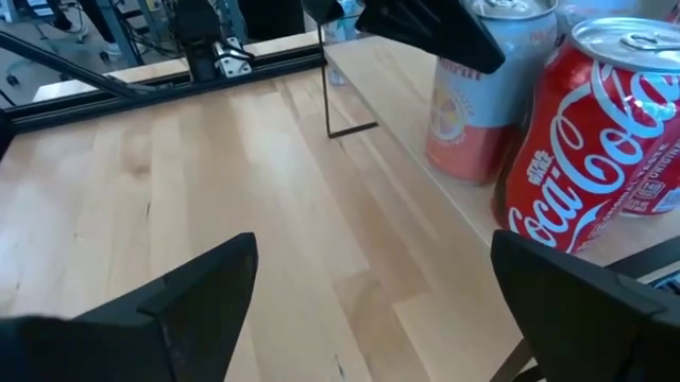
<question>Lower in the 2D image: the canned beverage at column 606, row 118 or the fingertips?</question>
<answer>the fingertips</answer>
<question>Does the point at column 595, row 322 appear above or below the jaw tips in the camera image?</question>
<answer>below</answer>
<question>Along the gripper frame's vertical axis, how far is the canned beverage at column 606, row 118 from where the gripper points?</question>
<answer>3.3 cm up</answer>
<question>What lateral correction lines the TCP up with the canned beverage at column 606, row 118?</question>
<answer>10.4 cm right</answer>
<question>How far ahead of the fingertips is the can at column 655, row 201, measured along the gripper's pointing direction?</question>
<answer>8.6 cm</answer>
